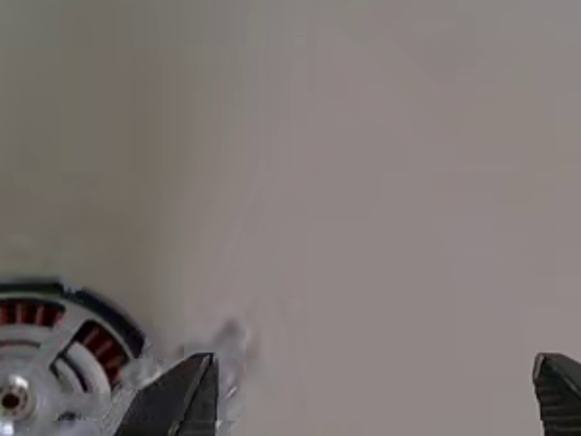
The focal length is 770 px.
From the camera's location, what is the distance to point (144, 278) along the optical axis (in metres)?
0.29

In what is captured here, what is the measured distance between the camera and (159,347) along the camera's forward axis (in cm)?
27.1

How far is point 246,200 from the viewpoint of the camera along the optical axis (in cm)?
32.8

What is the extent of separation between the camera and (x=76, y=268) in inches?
11.16

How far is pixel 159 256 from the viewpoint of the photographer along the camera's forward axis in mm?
297

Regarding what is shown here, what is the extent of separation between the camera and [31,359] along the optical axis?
0.824 ft

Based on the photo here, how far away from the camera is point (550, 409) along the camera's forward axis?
0.332ft

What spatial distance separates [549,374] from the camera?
0.10 metres

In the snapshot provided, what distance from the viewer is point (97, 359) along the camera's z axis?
0.26 meters
